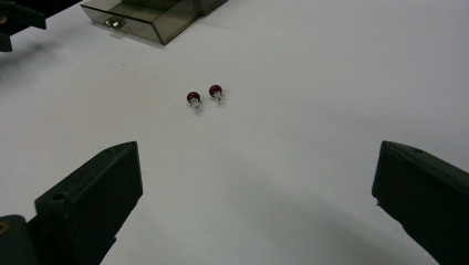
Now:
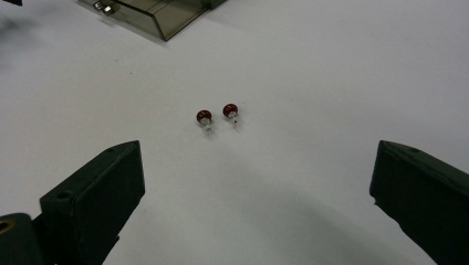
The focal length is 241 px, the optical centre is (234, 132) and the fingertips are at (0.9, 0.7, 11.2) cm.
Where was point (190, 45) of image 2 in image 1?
[185, 46]
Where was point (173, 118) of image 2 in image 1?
[168, 102]
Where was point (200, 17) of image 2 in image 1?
[194, 23]
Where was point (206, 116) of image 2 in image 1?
[195, 96]
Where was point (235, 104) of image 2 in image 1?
[219, 86]
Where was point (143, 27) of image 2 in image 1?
[146, 36]
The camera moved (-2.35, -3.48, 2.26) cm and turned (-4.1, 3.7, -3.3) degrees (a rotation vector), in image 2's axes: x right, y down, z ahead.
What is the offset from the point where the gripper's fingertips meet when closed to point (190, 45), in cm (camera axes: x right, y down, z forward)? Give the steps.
Match in image 1: (185, 46)
Lens distortion: small
With the camera's turn undone = (185, 46) rotated by (4.1, -3.7, 3.3) degrees = (173, 21)
Disparity in y = 21 - 45 = -24 px
Pixels from centre = 21 - 132 = -111 px
Depth = (focal length * move down - pixels from centre * move ahead) / disparity = (241 * (-3.48) - (-111) * 2.26) / (-24) = (-838.68 - (-250.86)) / (-24) = -587.82 / (-24) = 24.5 cm
Right of the camera = (x - centre x) * depth / focal length = (190 - 234) * 24.5 / 241 = -4.5 cm
Down from the camera = (y - centre y) * depth / focal length = (45 - 132) * 24.5 / 241 = -8.8 cm
From the fingertips = (right, down, depth) - fingertips = (-4.5, -8.8, 24.5) - (0.9, 0.7, 11.2) = (-5.4, -9.5, 13.3) cm
Between the fingers? no
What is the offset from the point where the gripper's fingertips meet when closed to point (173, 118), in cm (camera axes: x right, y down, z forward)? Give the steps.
Match in image 1: (168, 102)
Lens distortion: small
With the camera's turn undone = (168, 102) rotated by (4.1, -3.7, 3.3) degrees = (152, 79)
Disparity in y = 79 - 118 = -39 px
Pixels from centre = 79 - 132 = -53 px
Depth = (focal length * move down - pixels from centre * move ahead) / disparity = (241 * (-3.48) - (-53) * 2.26) / (-39) = (-838.68 - (-119.78)) / (-39) = -718.9 / (-39) = 18.4 cm
Right of the camera = (x - centre x) * depth / focal length = (173 - 234) * 18.4 / 241 = -4.7 cm
Down from the camera = (y - centre y) * depth / focal length = (118 - 132) * 18.4 / 241 = -1.1 cm
From the fingertips = (right, down, depth) - fingertips = (-4.7, -1.1, 18.4) - (0.9, 0.7, 11.2) = (-5.6, -1.8, 7.2) cm
Between the fingers? no
